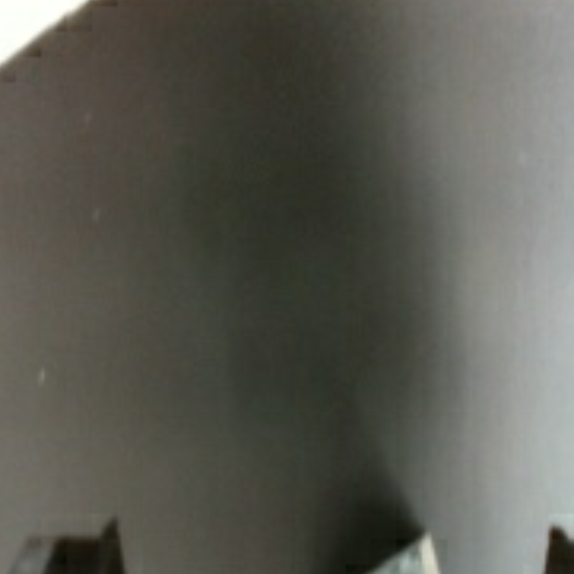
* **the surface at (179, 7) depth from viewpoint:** 9.0 centimetres.
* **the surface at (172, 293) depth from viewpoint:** 9.9 centimetres.
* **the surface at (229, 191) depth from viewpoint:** 9.5 centimetres.
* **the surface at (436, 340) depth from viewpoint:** 9.9 centimetres.
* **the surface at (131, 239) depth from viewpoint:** 9.7 centimetres.
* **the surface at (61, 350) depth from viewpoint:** 10.1 centimetres.
